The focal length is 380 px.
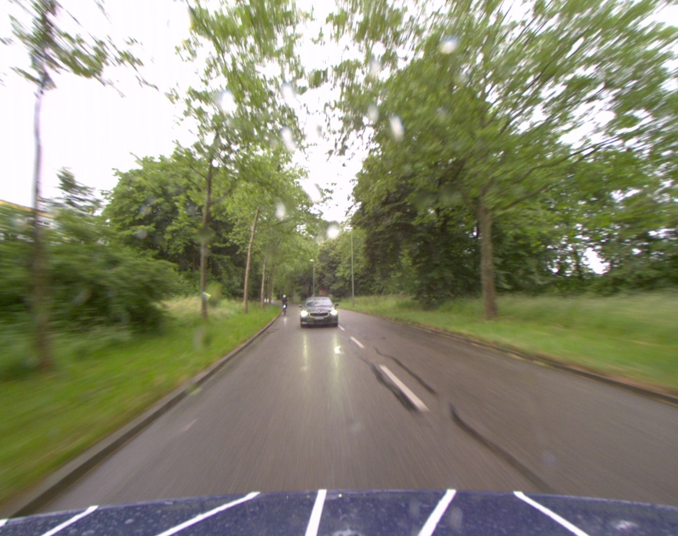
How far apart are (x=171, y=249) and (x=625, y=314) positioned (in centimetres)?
4159

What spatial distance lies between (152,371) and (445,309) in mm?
19117

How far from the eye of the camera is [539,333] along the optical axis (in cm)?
1226

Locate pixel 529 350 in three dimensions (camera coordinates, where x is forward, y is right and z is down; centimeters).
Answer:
(941, 462, 204)

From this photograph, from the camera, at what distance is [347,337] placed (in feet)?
48.2

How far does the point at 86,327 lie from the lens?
34.9 ft

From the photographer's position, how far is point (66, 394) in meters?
5.96

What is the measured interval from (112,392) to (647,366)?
9326 millimetres

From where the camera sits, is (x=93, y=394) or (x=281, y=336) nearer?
(x=93, y=394)

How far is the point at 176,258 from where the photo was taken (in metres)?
42.8

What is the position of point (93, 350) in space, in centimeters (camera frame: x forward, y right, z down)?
(865, -582, 194)

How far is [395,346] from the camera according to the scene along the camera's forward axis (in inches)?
474

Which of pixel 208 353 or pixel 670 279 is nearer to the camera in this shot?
pixel 208 353

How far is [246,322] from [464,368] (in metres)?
13.8

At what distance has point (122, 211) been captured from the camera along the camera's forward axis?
116 ft

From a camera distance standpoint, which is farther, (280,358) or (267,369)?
(280,358)

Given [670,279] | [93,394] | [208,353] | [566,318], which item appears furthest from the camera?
[670,279]

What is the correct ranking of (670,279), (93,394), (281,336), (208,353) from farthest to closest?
(670,279)
(281,336)
(208,353)
(93,394)

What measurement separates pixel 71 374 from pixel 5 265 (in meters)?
4.34

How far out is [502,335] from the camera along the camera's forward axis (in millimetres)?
11849

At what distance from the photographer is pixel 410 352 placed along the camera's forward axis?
35.1ft

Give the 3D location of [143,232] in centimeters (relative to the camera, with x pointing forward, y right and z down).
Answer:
(3560, -1851, -324)

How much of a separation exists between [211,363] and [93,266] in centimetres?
499
